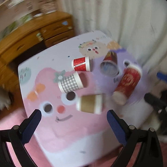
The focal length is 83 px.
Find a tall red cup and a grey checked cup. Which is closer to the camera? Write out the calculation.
Tall red cup: pixel (127, 85), depth ≈ 26.4 cm
Grey checked cup: pixel (70, 82), depth ≈ 30.9 cm
Compare the depths: 26.4 < 30.9
Closer to the camera: tall red cup
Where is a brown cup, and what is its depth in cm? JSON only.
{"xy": [90, 104], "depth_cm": 26.6}
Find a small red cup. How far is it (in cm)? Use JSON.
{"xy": [81, 65], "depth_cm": 34.8}
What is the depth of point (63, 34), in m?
0.783
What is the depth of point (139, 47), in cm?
32.3
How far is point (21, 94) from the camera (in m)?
0.382
